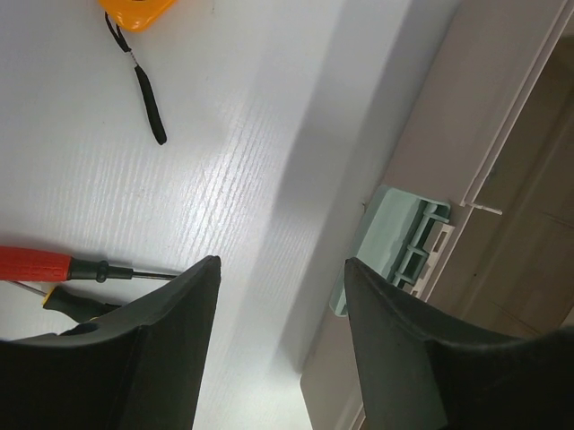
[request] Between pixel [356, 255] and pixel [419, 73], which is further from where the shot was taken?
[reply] Pixel [419, 73]
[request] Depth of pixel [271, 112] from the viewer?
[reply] ~26.2 centimeters
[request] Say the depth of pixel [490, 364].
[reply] ~4.6 centimeters
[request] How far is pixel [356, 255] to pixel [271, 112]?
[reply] ~12.7 centimeters
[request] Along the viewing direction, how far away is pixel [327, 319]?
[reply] ~34.4 centimeters
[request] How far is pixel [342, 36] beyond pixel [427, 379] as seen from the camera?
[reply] ~19.5 centimeters
